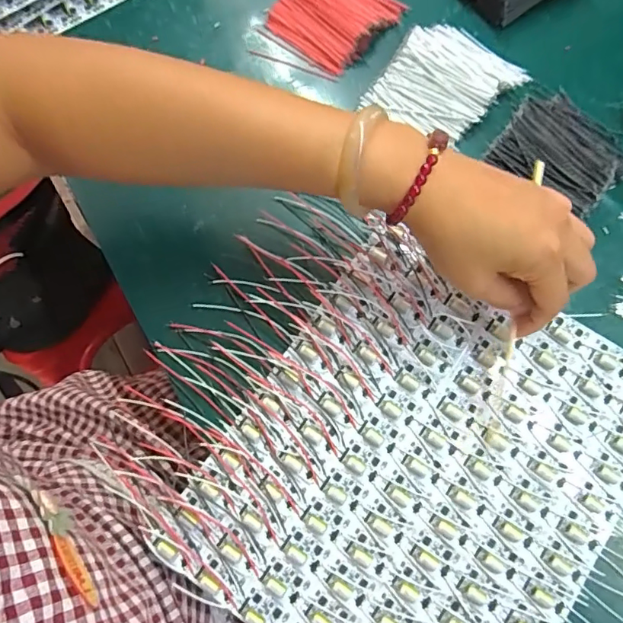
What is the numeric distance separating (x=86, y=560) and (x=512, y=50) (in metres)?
0.48

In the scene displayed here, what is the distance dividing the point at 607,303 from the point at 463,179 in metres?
0.17

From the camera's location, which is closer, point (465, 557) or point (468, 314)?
point (465, 557)

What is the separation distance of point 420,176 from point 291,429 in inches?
7.24

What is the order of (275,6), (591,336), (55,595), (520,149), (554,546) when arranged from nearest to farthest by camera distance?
1. (55,595)
2. (554,546)
3. (591,336)
4. (520,149)
5. (275,6)

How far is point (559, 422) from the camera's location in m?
0.33

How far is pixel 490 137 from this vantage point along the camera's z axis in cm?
38.8

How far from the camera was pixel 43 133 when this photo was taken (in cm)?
27.5

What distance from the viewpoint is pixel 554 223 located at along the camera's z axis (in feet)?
0.86

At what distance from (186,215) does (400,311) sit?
0.18 metres

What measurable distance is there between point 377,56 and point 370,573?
0.41 m

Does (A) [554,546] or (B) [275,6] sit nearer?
(A) [554,546]

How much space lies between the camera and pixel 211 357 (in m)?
0.35

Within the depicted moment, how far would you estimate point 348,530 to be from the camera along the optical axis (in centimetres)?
31.4

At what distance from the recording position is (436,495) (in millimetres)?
317

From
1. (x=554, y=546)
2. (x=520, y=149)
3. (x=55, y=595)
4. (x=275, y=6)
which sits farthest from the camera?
(x=275, y=6)

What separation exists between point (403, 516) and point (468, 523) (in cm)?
4.2

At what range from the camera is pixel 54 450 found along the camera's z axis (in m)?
0.42

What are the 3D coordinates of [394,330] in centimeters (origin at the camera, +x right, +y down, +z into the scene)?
(6.0, 1.5, 35.3)

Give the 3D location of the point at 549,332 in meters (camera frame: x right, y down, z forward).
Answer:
(0.170, 0.015, 0.344)

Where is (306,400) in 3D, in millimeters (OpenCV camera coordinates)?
(-3, 62, 341)

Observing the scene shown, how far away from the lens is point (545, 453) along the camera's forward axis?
12.61 inches

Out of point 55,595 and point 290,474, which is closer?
point 55,595
